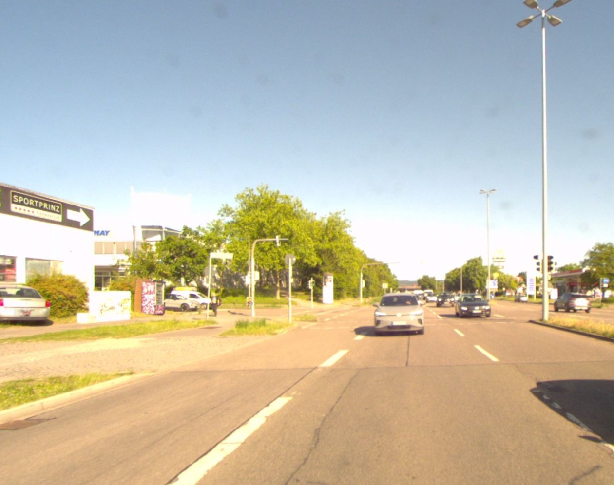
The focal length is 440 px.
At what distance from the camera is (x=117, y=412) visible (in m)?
7.24

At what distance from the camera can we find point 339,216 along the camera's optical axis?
2892 inches

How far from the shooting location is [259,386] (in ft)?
27.9

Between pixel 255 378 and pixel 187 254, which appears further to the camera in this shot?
pixel 187 254

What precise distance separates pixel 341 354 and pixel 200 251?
4394 centimetres

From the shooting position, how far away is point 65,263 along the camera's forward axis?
93.8ft

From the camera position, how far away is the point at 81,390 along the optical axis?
8.66 metres

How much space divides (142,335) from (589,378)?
50.9 feet

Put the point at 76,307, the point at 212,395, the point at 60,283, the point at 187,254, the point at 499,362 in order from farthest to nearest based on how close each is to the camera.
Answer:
the point at 187,254
the point at 76,307
the point at 60,283
the point at 499,362
the point at 212,395

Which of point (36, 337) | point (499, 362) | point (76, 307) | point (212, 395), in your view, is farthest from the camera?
point (76, 307)

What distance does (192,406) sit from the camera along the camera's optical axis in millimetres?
7255

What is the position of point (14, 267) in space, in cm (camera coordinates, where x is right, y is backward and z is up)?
(-1521, -2851, -165)

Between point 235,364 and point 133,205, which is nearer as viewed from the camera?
point 235,364

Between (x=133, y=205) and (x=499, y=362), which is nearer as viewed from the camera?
(x=499, y=362)

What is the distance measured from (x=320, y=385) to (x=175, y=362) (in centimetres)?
548

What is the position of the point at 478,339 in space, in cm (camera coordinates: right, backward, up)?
(587, -1398, -324)

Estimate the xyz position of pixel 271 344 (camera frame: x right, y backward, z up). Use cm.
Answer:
(-111, -1614, -364)

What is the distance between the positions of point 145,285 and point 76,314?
15.1 feet

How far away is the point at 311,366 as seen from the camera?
1043cm

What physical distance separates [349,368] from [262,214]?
169 feet

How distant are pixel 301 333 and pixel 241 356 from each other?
6788 millimetres

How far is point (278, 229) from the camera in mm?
58944

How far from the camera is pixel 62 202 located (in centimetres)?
2879
